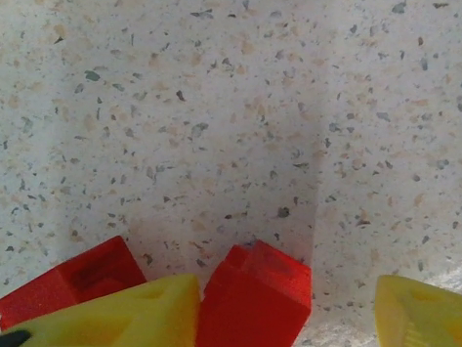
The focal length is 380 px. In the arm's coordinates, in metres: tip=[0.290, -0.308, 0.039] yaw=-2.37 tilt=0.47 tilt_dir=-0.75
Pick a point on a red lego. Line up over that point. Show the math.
Red lego: at (252, 306)
Going straight down, the gripper lands at: (286, 294)
Gap right in the picture ≈ -0.007 m
Gap up in the picture ≈ -0.002 m
Picture right, in the arm's axes = (cos(yaw), sin(yaw)) = (cos(-2.37), sin(-2.37)) = (-0.717, -0.697)
Picture up, in the arm's axes = (-sin(yaw), cos(yaw)) = (0.697, -0.717)
Move = gap right × picture right + gap up × picture up = -0.007 × (-0.717, -0.697) + (-0.002) × (0.697, -0.717) = (0.004, 0.006) m
New position = tip + move = (0.290, -0.308) + (0.004, 0.006) = (0.294, -0.302) m
Distance to move = √(0.004² + 0.006²) = 0.007 m
Lined up already (within 0.02 m)? 0.007 < 0.02, so yes
